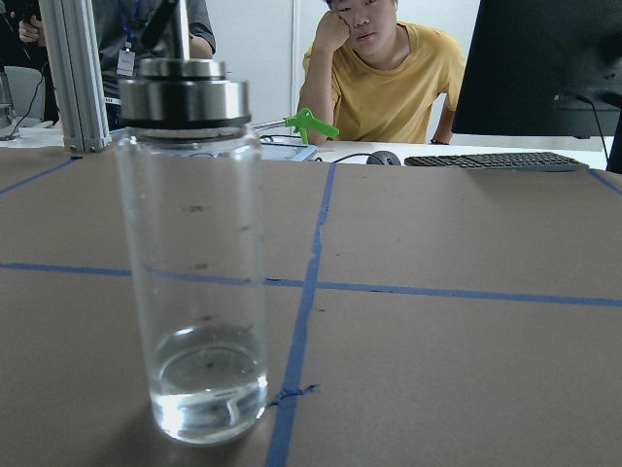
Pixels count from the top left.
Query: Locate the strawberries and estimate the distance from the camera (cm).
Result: I'd need a view that shows the strawberries, and this one doesn't.
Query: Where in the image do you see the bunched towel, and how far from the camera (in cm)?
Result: I don't see a bunched towel.
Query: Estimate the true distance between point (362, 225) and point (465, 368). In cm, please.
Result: 23.4 centimetres
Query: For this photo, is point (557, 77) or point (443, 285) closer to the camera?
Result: Point (443, 285)
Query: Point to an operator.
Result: (389, 68)
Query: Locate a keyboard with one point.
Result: (486, 161)
